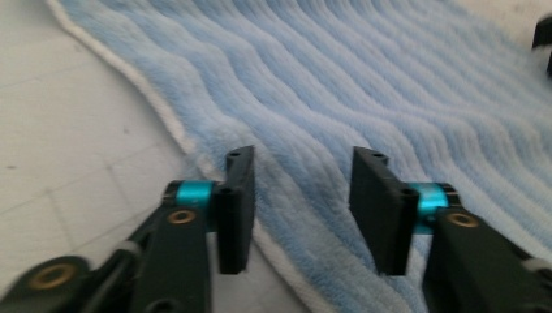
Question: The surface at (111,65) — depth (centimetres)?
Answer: 13.5 centimetres

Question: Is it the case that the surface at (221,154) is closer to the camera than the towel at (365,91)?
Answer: yes

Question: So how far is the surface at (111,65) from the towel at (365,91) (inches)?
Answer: 5.2 inches

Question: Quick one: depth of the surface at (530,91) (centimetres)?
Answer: 19.3 centimetres

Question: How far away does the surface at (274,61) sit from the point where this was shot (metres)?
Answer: 0.158 metres

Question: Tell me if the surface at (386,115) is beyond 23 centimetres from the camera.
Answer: no

